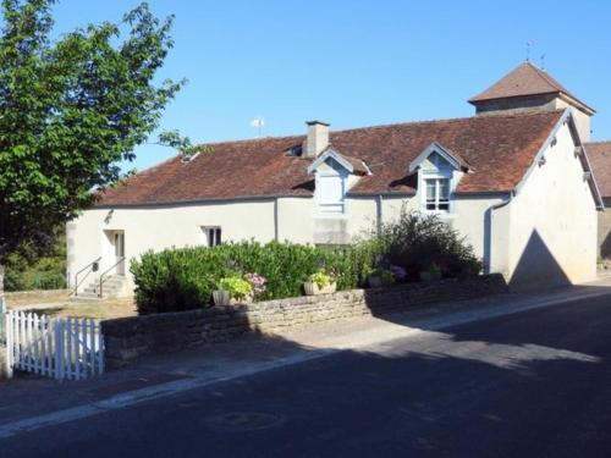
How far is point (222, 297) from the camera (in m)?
12.586
